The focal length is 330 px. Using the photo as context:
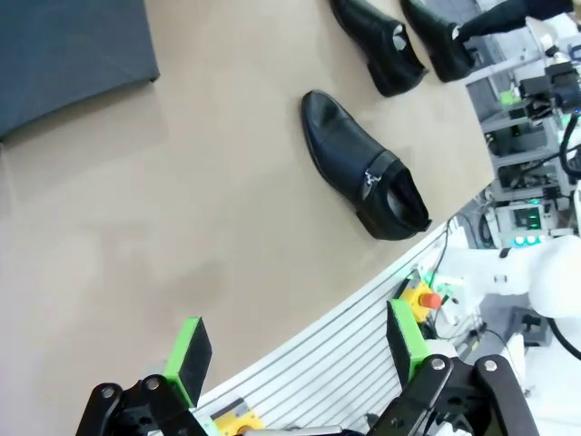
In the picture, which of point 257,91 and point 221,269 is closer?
point 221,269

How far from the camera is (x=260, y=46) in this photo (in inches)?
18.41

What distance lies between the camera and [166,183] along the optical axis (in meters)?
0.40

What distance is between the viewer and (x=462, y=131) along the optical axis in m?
0.72

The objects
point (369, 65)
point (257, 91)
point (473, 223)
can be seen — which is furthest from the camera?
point (473, 223)

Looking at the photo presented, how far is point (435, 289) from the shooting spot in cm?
79.7

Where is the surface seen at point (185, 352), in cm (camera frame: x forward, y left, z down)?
(11.0, 3.9, 4.8)

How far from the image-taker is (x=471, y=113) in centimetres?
75.0

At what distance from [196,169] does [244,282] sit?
16.5 cm

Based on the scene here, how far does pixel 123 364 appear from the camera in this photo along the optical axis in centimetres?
35.3

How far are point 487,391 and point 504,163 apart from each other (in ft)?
9.16

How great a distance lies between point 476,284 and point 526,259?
0.15 m

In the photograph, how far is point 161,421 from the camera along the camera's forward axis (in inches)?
3.07

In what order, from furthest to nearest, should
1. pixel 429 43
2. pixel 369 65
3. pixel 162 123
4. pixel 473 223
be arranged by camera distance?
pixel 473 223 > pixel 429 43 > pixel 369 65 > pixel 162 123

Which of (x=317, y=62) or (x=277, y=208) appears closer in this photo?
(x=277, y=208)

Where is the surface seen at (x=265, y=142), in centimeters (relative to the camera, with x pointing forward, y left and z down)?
(46.5, 3.8, -11.7)

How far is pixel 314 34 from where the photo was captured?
518 mm

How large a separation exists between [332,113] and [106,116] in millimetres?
325

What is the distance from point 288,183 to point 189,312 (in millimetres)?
229

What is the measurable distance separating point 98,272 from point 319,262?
0.31m

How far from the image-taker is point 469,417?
0.08 m

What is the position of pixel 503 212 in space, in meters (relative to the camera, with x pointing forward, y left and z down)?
(2.535, -1.890, -0.099)

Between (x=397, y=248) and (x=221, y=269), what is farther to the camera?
(x=397, y=248)
